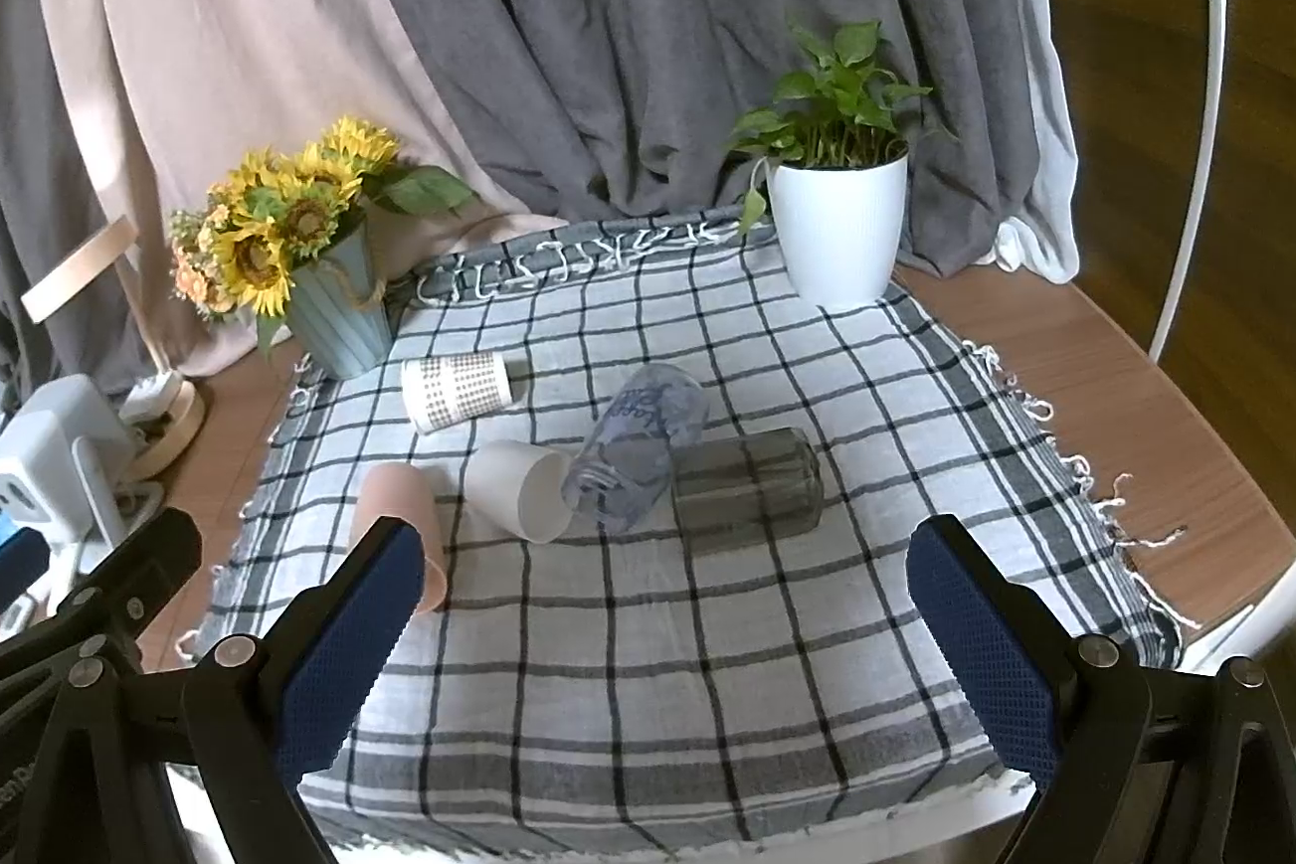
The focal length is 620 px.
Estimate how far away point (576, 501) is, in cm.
42.4
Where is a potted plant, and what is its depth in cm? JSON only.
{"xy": [830, 142], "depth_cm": 51.5}
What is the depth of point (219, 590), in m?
0.41
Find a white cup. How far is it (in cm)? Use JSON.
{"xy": [514, 479], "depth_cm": 39.4}
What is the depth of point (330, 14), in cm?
52.2
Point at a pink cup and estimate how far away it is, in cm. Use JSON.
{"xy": [393, 488], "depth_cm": 40.4}
